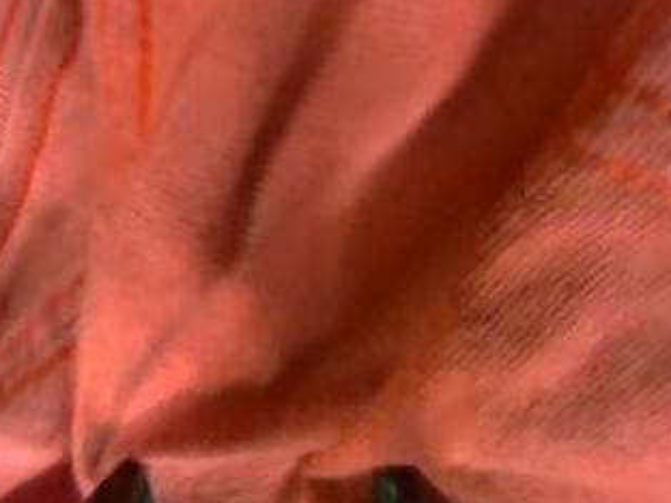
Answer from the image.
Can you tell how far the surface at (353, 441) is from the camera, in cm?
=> Its depth is about 9.7cm.
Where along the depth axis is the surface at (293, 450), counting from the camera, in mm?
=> 97mm from the camera.
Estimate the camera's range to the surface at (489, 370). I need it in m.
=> Somewhere near 0.089m.
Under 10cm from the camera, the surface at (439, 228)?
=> Yes.
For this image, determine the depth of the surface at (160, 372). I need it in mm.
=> It's roughly 95mm from the lens.
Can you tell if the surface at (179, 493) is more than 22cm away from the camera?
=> No.
